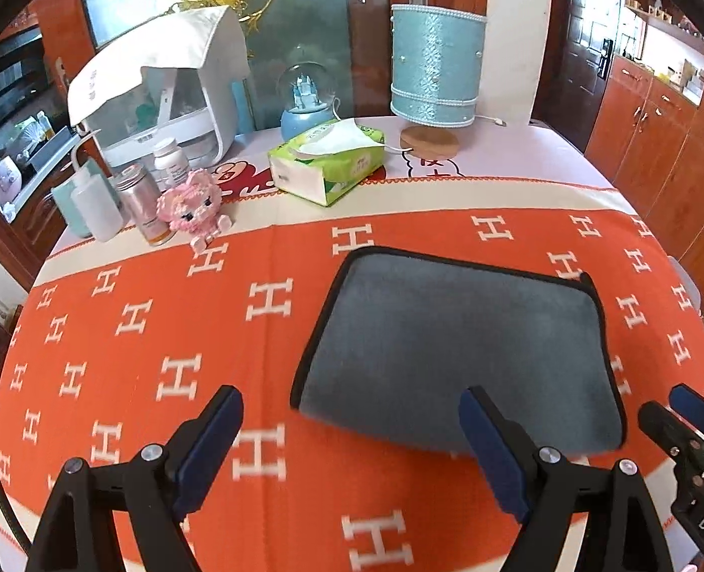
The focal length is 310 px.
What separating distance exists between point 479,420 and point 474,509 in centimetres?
15.5

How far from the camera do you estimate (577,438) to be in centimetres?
17.8

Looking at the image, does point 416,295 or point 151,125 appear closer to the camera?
point 416,295

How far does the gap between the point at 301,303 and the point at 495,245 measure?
0.750 feet

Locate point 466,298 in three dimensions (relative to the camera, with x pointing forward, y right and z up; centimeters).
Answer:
(27.6, 10.7, -1.0)

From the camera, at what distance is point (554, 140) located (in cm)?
53.3

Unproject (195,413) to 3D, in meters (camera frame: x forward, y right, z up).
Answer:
(0.228, -0.137, -0.109)

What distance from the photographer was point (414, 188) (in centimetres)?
39.9

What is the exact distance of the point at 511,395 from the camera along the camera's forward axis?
8.30 inches

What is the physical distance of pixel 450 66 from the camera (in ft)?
1.054

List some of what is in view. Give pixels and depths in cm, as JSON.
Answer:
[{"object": "orange cloth", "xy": [148, 349], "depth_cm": 26.6}, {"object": "grey towel", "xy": [459, 349], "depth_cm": 24.4}]

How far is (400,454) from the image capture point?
0.675 ft

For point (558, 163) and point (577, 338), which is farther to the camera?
point (558, 163)

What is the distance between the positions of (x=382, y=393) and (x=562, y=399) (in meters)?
0.157

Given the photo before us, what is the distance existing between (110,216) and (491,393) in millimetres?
557

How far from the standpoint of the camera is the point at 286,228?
35.9 cm

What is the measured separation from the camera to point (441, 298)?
0.911 ft

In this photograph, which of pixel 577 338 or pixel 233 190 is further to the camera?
pixel 233 190
